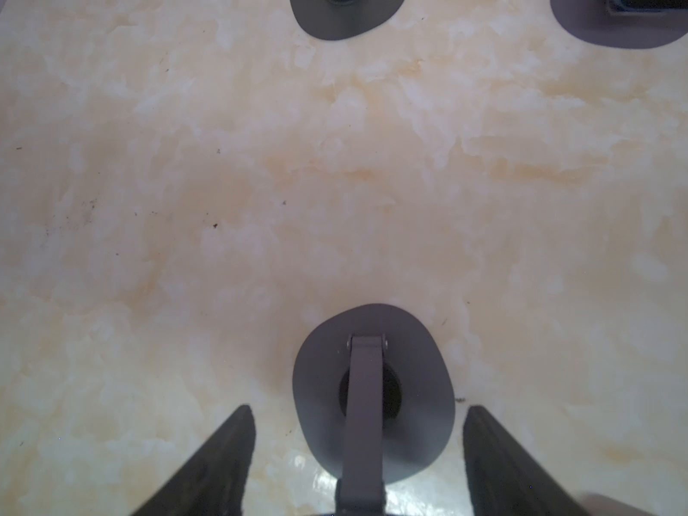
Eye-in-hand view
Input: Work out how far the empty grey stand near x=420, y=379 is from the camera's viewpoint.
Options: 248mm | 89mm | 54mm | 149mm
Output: 149mm
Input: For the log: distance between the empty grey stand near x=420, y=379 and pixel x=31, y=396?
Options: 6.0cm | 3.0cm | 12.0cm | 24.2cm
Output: 24.2cm
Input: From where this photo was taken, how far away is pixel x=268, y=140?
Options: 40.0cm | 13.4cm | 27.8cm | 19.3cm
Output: 19.3cm
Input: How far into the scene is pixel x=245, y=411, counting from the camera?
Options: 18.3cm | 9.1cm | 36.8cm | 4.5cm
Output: 9.1cm
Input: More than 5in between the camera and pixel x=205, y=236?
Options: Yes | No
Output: Yes
